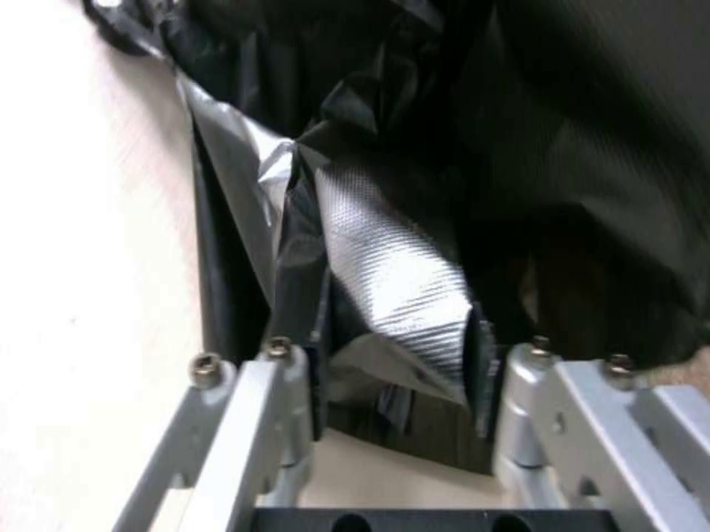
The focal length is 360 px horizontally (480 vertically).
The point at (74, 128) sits 18.4 cm from the camera.
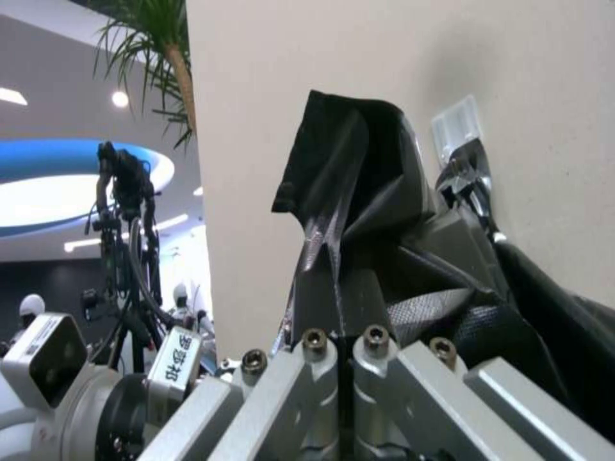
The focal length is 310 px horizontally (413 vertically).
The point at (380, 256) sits 14.5 cm from the camera.
